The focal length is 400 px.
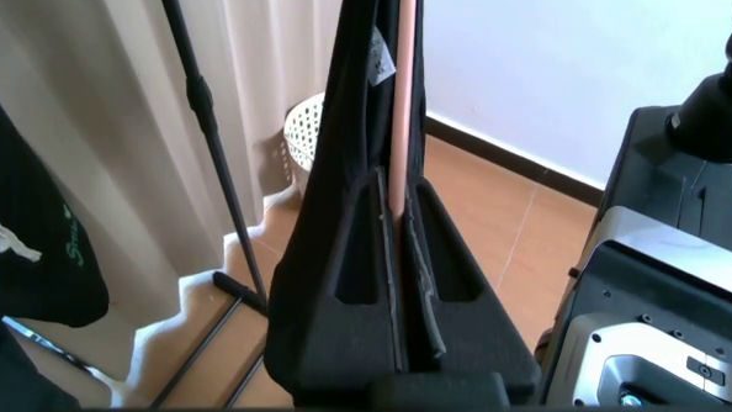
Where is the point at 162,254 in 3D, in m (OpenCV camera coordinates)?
(-0.543, 0.129, 1.049)

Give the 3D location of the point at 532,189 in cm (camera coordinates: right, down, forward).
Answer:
(67.3, -6.8, 162.3)

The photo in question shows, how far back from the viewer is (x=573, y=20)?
3.798 feet

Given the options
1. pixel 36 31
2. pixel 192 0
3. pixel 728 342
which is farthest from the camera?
pixel 192 0

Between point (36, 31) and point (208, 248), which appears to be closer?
point (36, 31)

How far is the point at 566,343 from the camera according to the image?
357mm

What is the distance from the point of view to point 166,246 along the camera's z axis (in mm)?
1041

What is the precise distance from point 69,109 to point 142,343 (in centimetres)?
77.1

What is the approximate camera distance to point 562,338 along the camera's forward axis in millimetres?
368

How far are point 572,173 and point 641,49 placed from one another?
50.4cm

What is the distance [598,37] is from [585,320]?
3.573 feet

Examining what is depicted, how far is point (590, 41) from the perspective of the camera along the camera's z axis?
1171 millimetres

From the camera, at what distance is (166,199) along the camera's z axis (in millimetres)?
919

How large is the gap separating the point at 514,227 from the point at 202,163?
1.116 metres

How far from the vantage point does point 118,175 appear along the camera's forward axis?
31.40 inches

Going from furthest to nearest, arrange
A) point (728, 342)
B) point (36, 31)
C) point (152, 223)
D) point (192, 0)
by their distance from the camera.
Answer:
point (152, 223) > point (192, 0) > point (36, 31) > point (728, 342)

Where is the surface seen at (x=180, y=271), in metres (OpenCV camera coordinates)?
(-0.545, 0.193, 1.160)

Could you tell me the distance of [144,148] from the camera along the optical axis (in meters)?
0.783

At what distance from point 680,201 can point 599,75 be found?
964 millimetres

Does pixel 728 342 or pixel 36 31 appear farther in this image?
pixel 36 31

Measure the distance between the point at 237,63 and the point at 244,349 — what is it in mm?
797

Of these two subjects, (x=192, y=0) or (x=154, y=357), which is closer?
(x=192, y=0)

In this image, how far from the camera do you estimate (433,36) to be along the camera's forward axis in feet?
4.725
